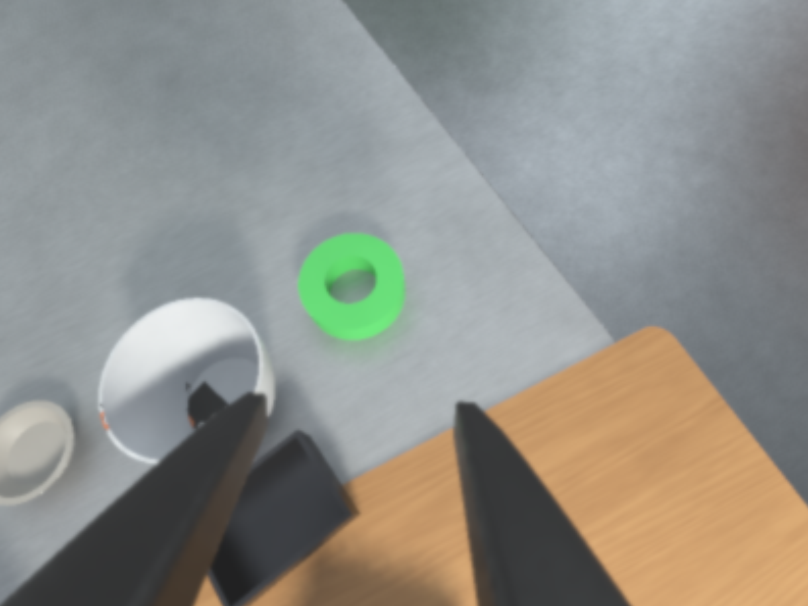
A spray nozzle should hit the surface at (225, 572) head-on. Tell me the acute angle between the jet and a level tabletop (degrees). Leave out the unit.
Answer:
2
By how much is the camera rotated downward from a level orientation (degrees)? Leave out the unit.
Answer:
68
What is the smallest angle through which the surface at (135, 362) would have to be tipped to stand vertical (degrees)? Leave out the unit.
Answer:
8
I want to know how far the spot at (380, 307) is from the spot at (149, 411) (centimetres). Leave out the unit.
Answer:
13.6
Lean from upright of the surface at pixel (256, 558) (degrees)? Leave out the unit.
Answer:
90
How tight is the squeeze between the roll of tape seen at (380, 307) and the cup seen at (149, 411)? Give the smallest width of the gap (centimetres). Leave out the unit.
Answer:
3.3
